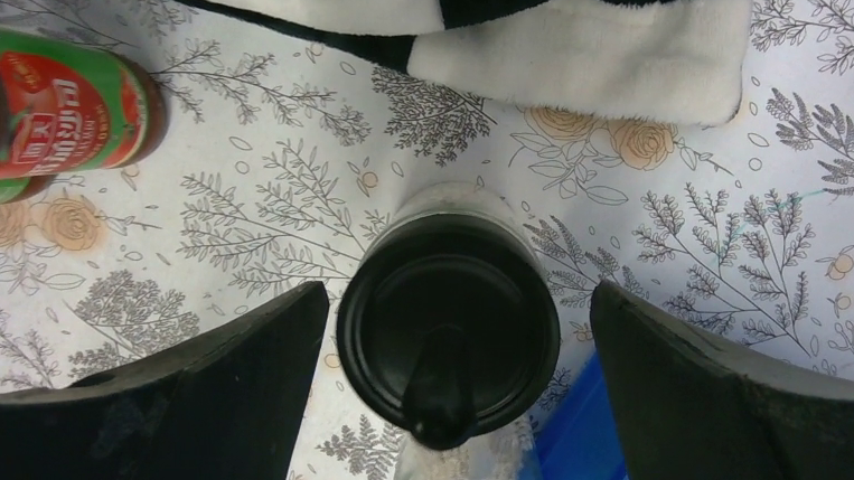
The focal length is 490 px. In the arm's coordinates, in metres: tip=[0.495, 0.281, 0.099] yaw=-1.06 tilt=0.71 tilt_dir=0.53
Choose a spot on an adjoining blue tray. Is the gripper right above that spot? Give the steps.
Adjoining blue tray: at (578, 441)
Spot straight below the gripper: (456, 287)
Gap right in the picture ≈ 0.054 m
Gap up in the picture ≈ -0.088 m
Picture right, in the arm's axes = (cos(yaw), sin(yaw)) = (cos(-1.06), sin(-1.06)) = (0.489, -0.872)
Picture up, in the arm's axes = (-sin(yaw), cos(yaw)) = (0.872, 0.489)
Move = gap right * picture right + gap up * picture up = 0.054 * (0.489, -0.872) + (-0.088) * (0.872, 0.489) = (-0.050, -0.090) m
Goal = tip + move = (0.495, 0.281) + (-0.050, -0.090) = (0.445, 0.191) m
Length of the move = sqrt((-0.050)^2 + (-0.090)^2) = 0.103 m
Lined up (within 0.02 m)? 0.103 >= 0.02, so no
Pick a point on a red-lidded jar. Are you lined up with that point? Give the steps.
Red-lidded jar: at (73, 116)
Spot straight below the gripper: (456, 287)
Gap right in the picture ≈ -0.138 m
Gap up in the picture ≈ 0.054 m
Picture right, in the arm's axes = (cos(yaw), sin(yaw)) = (cos(-1.06), sin(-1.06)) = (0.489, -0.872)
Picture up, in the arm's axes = (-sin(yaw), cos(yaw)) = (0.872, 0.489)
Move = gap right * picture right + gap up * picture up = -0.138 * (0.489, -0.872) + 0.054 * (0.872, 0.489) = (-0.020, 0.147) m
Goal = tip + move = (0.495, 0.281) + (-0.020, 0.147) = (0.475, 0.428) m
Length of the move = sqrt((-0.020)^2 + 0.147^2) = 0.148 m
Lined up (within 0.02 m)? 0.148 >= 0.02, so no
